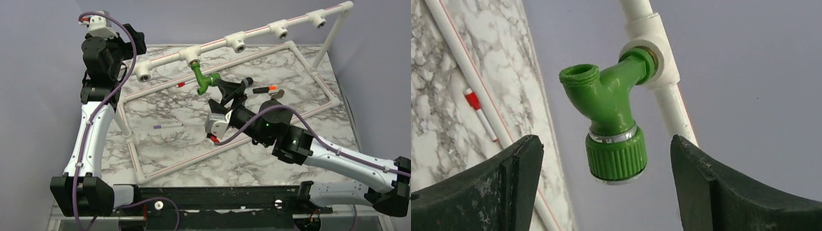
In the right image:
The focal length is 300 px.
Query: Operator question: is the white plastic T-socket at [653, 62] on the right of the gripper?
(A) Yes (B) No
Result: (A) Yes
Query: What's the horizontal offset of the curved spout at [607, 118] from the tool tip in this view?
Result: right by 0.1 centimetres
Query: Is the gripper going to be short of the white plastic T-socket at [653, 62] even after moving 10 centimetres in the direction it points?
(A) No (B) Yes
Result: (A) No
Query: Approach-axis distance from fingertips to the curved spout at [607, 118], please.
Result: 1.9 centimetres
